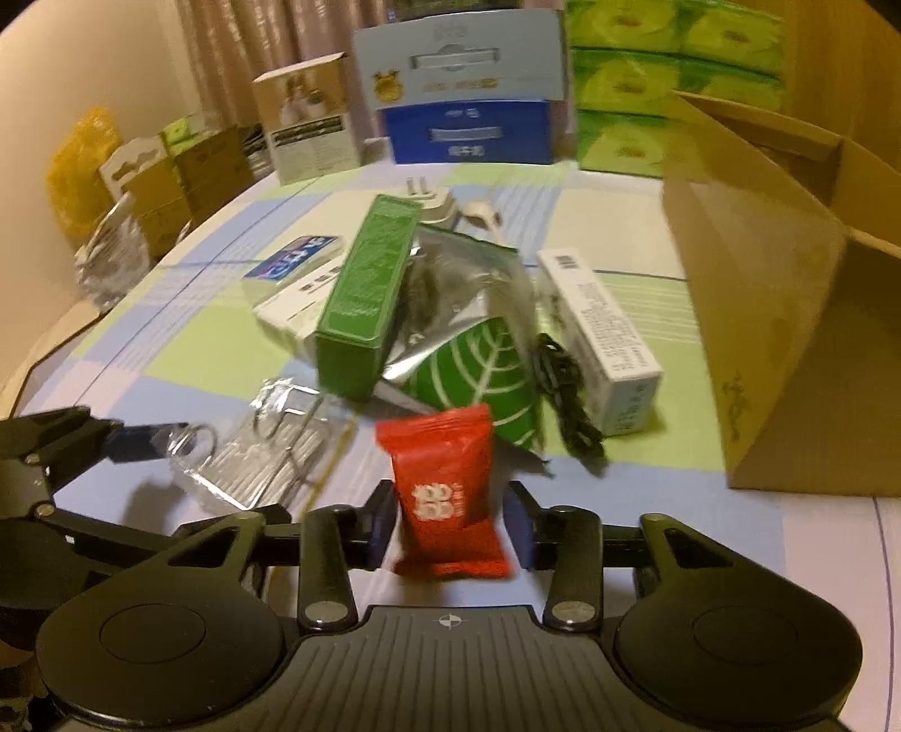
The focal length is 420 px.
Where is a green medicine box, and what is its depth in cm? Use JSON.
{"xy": [355, 329], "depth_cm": 18.6}
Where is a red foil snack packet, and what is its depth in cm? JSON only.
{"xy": [442, 453], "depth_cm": 13.6}
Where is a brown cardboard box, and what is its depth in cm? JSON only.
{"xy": [777, 222], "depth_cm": 11.6}
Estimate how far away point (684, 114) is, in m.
0.231
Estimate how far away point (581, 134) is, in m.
0.421
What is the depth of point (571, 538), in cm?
8.2
